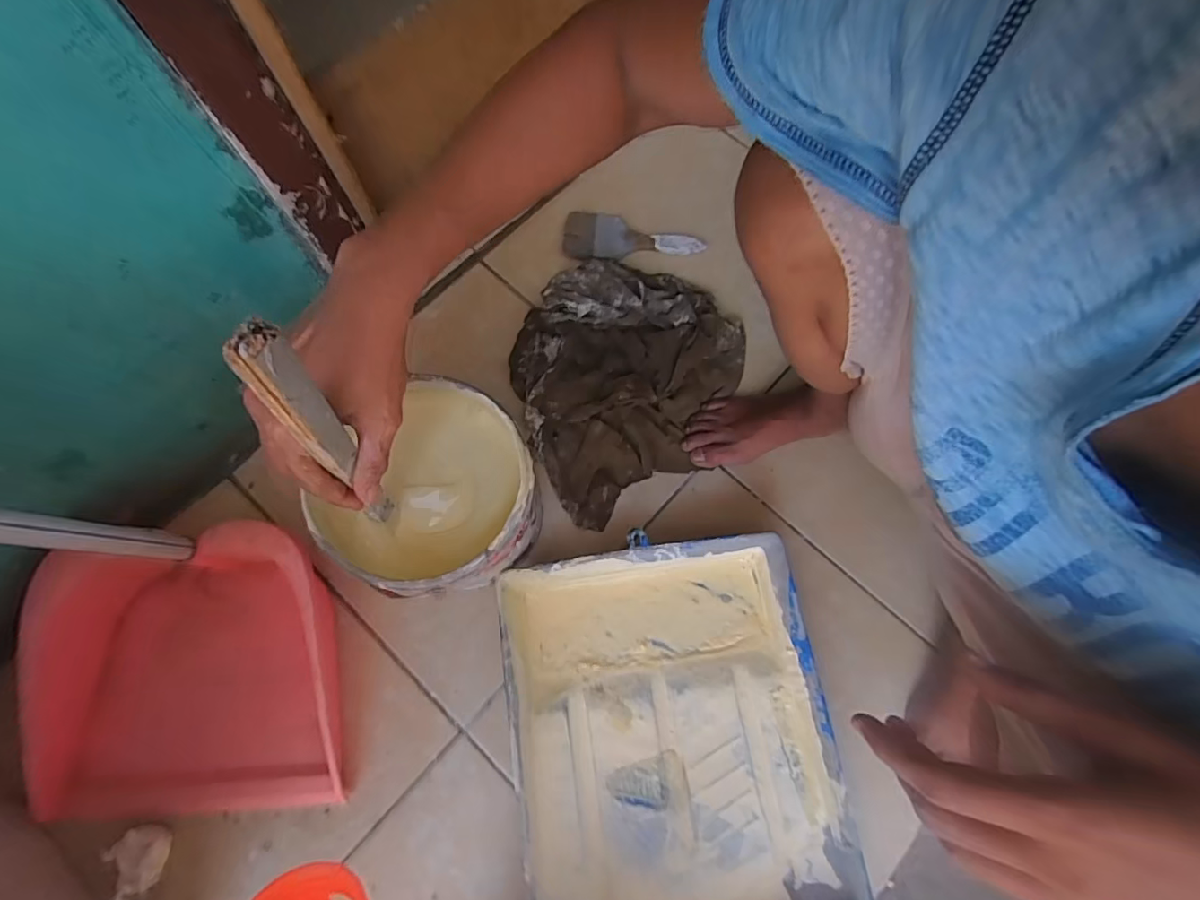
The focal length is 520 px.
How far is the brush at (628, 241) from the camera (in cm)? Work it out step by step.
Edge pixels: (561, 242), (706, 243)
True span across the line of sight ~ 19.2 cm
Span in pixels = sqrt((706 - 561)**2 + (243 - 242)**2) = 145 px
Depth = focal length * true span / span in pixels = 520 * 19.2 / 145 = 68.9 cm
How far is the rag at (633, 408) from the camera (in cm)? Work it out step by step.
Edge pixels: (599, 258), (599, 532)
True span across the line of sight ~ 32.7 cm
Span in pixels = 532 - 258 = 274 px
Depth = focal length * true span / span in pixels = 520 * 32.7 / 274 = 62.1 cm
